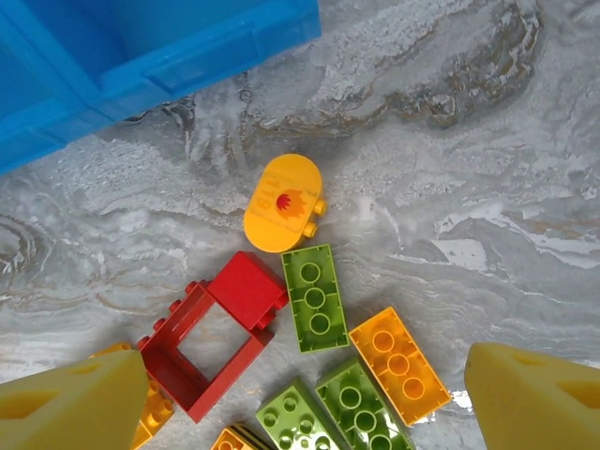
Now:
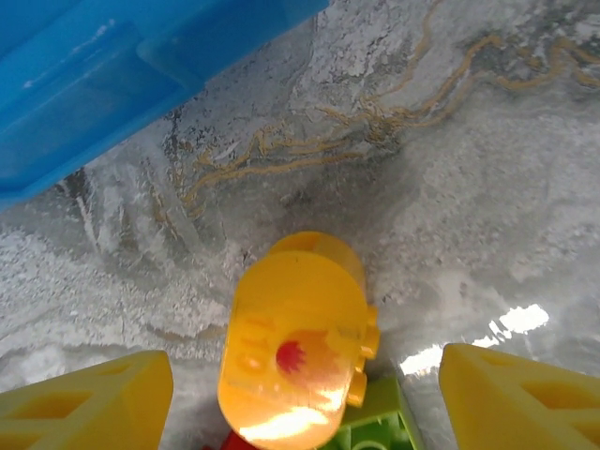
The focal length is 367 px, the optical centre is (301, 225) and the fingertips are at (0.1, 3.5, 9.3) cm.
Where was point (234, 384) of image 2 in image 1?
[254, 213]
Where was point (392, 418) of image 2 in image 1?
[324, 248]
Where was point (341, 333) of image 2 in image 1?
[308, 193]
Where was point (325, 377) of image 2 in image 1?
[297, 214]
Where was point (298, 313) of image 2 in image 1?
[291, 181]
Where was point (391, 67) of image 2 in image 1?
[353, 99]
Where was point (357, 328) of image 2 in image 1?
[316, 192]
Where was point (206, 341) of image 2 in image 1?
[233, 217]
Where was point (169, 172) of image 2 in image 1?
[238, 127]
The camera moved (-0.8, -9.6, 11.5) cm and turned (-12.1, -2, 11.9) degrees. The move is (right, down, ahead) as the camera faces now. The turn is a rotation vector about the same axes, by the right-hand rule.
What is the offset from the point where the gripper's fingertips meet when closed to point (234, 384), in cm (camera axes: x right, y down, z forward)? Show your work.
Same point in image 1: (254, 213)
Lens distortion: small
Without the rotation = (254, 213) rotated by (12.1, 2, -11.9) degrees = (256, 143)
Parallax in y = 143 - 384 = -241 px
Pixels from centre = 143 - 225 = -82 px
Depth = (focal length × move down - pixels from centre × move ahead) / parallax = (367 × (-9.6) - (-82) × 11.5) / (-241) = (-3523.2 - (-943)) / (-241) = -2580.2 / (-241) = 10.7 cm
Right of the camera = (x - centre x) × depth / focal length = (234 - 301) × 10.7 / 367 = -2.0 cm
Down from the camera = (y - centre y) × depth / focal length = (384 - 225) × 10.7 / 367 = 4.6 cm
Offset = (right, down, depth) - fingertips = (-2.0, 4.6, 10.7) - (0.1, 3.5, 9.3) = (-2.1, 1.1, 1.4) cm
Would closing now pinch that exact spot? maybe
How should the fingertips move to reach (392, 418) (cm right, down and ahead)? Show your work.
Same point in image 1: (324, 248)
Lens distortion: small
Without the rotation = (324, 248) rotated by (12.1, 2, -11.9) degrees = (333, 164)
Parallax in y = 164 - 418 = -254 px
Pixels from centre = 164 - 225 = -61 px
Depth = (focal length × move down - pixels from centre × move ahead) / parallax = (367 × (-9.6) - (-61) × 11.5) / (-254) = (-3523.2 - (-701.5)) / (-254) = -2821.7 / (-254) = 11.1 cm
Right of the camera = (x - centre x) × depth / focal length = (392 - 301) × 11.1 / 367 = 2.8 cm
Down from the camera = (y - centre y) × depth / focal length = (418 - 225) × 11.1 / 367 = 5.8 cm
Offset = (right, down, depth) - fingertips = (2.8, 5.8, 11.1) - (0.1, 3.5, 9.3) = (2.7, 2.3, 1.8) cm
Would closing now pinch that exact spot? no
